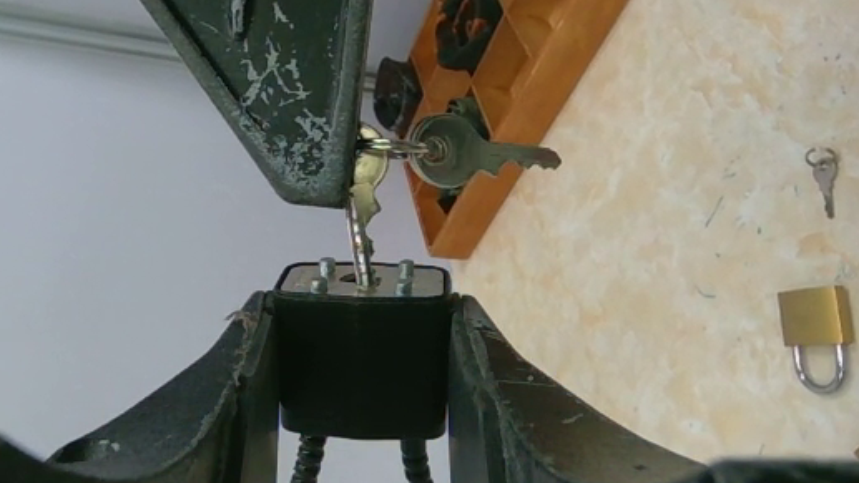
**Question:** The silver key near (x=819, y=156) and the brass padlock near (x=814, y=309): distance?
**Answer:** 8.8 centimeters

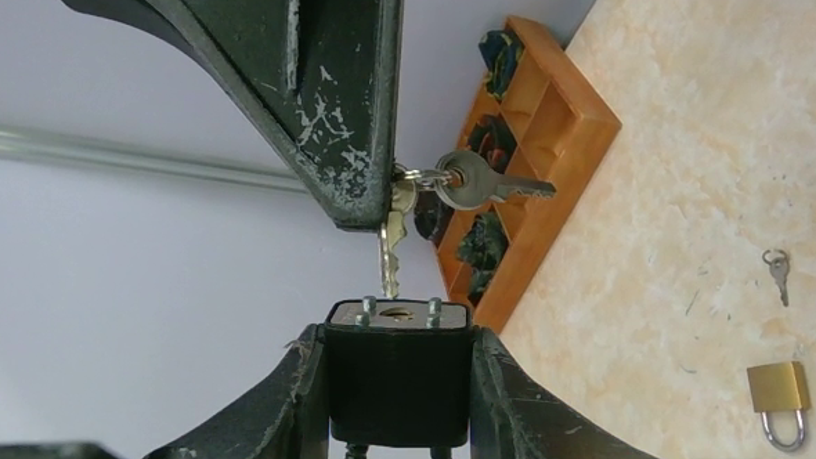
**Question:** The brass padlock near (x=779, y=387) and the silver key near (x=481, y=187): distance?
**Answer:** 35.4 centimeters

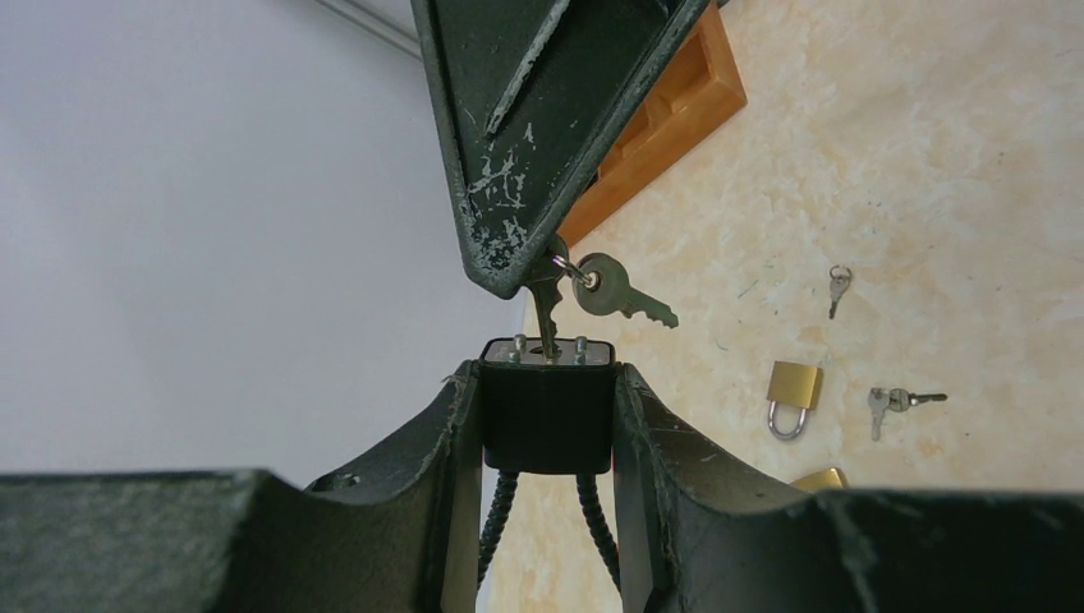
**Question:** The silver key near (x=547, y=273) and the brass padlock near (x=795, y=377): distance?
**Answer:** 33.8 centimeters

